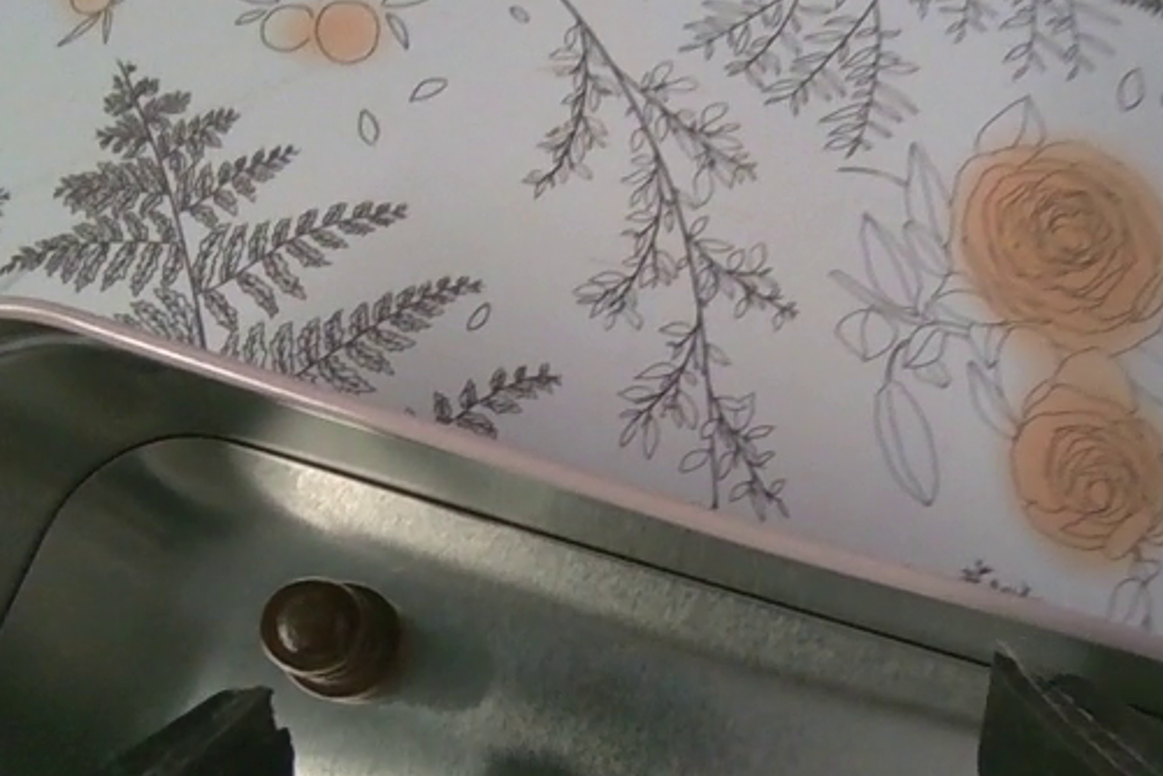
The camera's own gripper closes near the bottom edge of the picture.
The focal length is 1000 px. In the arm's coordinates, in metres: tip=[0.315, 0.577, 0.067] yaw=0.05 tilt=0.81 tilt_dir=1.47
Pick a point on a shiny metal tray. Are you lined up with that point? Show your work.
Shiny metal tray: pixel (665, 737)
Where the gripper would land if lowered vertically: (611, 747)
Offset right in the image ≈ 0.008 m
Offset up in the image ≈ 0.001 m
Image right, in the arm's axes = (cos(yaw), sin(yaw)) = (cos(0.05), sin(0.05)) = (0.999, 0.050)
Image up, in the arm's axes = (-sin(yaw), cos(yaw)) = (-0.050, 0.999)
Move = offset right × image right + offset up × image up = 0.008 × (0.999, 0.050) + 0.001 × (-0.050, 0.999) = (0.008, 0.001) m
Goal = tip + move = (0.315, 0.577) + (0.008, 0.001) = (0.323, 0.578) m
Length of the move = √(0.008² + 0.001²) = 0.008 m
Lined up (within 0.02 m)? 0.008 < 0.02, so yes
